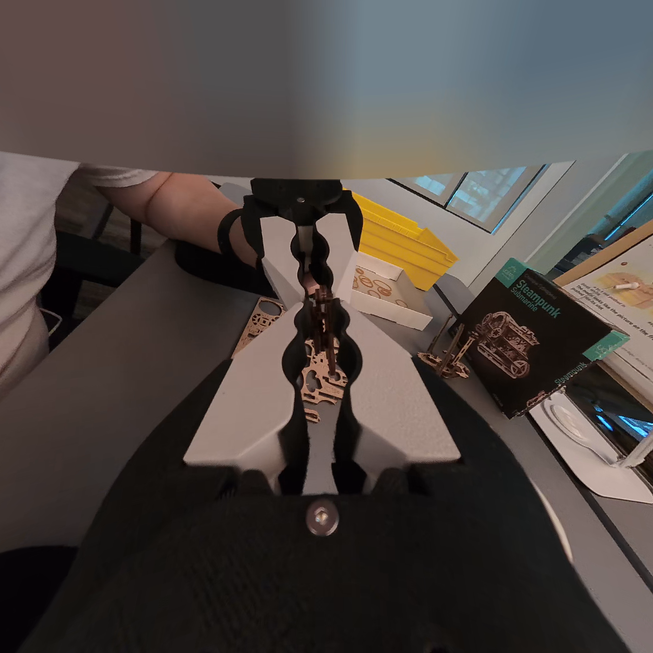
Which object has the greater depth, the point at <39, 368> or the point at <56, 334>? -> The point at <56, 334> is further.
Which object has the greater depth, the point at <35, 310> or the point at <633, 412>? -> The point at <633, 412> is further.
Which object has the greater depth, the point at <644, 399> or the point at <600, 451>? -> The point at <600, 451> is further.
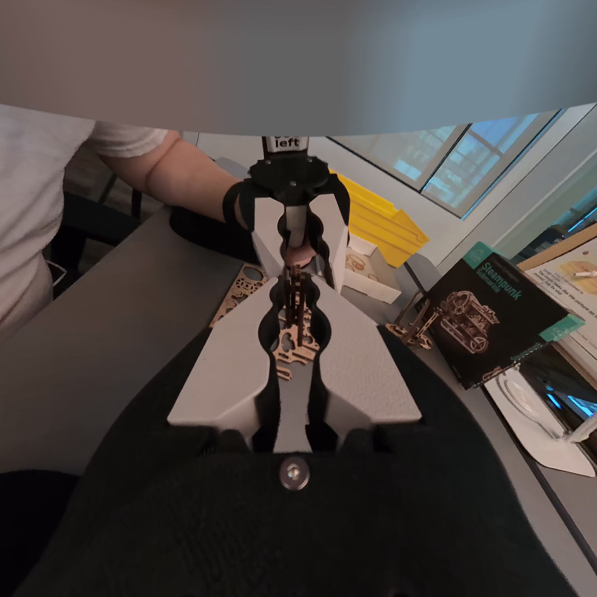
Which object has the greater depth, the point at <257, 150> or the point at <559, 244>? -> The point at <257, 150> is further.
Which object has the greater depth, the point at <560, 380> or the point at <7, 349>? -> The point at <560, 380> is further.
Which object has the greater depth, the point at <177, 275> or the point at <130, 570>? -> The point at <177, 275> is further.
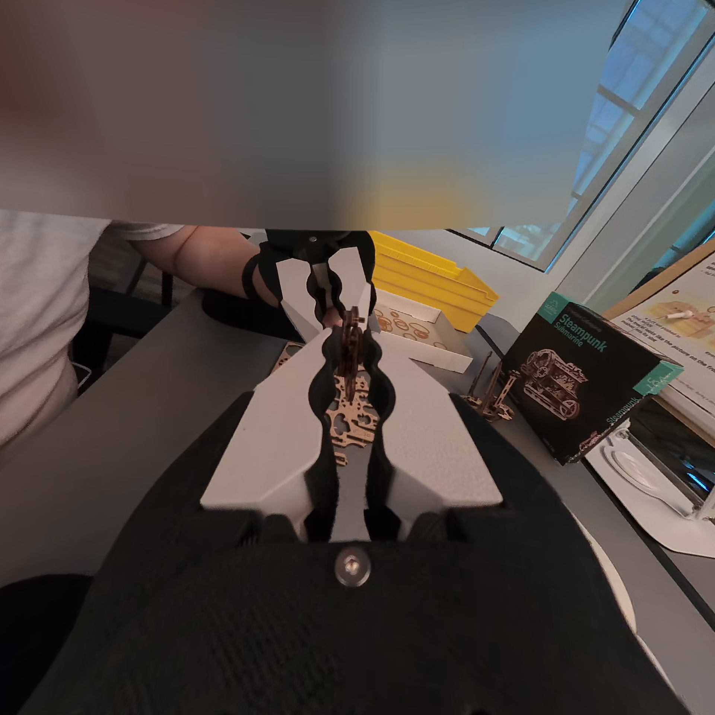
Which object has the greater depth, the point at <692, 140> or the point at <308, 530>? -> The point at <692, 140> is further.
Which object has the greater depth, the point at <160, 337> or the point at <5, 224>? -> The point at <160, 337> is further.
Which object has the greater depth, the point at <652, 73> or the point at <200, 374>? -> The point at <652, 73> is further.
